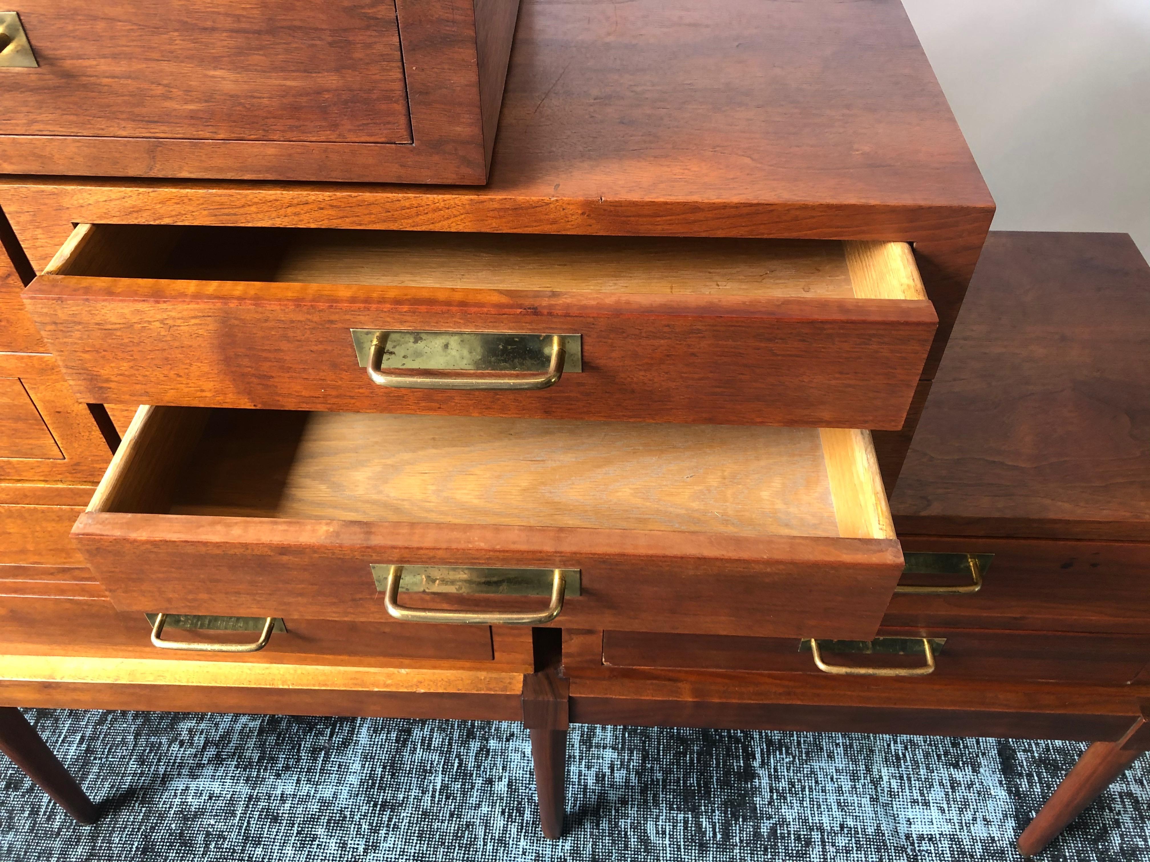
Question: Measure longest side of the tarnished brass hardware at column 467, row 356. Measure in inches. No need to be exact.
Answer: I'd put the tarnished brass hardware at column 467, row 356 at 5 inches.

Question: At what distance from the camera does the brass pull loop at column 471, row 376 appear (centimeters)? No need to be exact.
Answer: It's about 63 centimeters away.

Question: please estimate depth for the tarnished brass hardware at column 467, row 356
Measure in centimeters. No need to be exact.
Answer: Approximately 63 centimeters.

